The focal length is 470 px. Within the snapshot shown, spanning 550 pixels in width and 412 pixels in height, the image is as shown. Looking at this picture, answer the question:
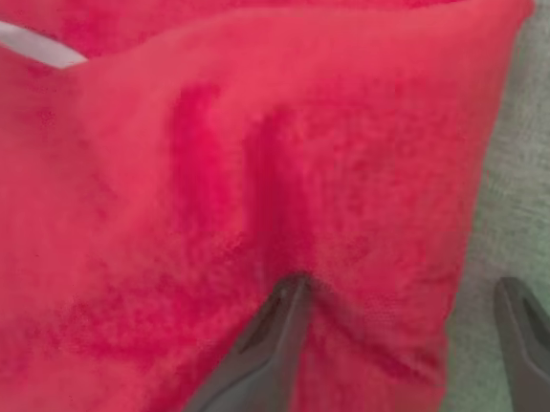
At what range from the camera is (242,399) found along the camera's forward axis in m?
0.076

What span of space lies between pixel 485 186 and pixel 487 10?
0.034 meters

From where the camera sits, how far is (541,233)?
3.33 inches

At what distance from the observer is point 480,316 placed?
0.091 m

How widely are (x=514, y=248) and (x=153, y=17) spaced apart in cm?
10.5

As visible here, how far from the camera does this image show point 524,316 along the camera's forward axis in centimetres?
7.8

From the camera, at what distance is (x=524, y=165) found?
87 mm

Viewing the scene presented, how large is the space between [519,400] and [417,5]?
0.081 metres

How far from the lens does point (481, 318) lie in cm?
9.1

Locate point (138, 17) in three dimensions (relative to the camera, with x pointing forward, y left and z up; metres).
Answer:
(0.134, 0.035, 0.049)

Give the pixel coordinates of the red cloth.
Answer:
[166, 179]

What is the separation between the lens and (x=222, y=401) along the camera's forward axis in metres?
0.076

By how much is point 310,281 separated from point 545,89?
2.46 inches

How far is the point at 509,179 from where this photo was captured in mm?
88

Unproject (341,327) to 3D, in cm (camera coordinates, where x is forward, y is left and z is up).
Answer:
(9.8, -1.4, -2.5)
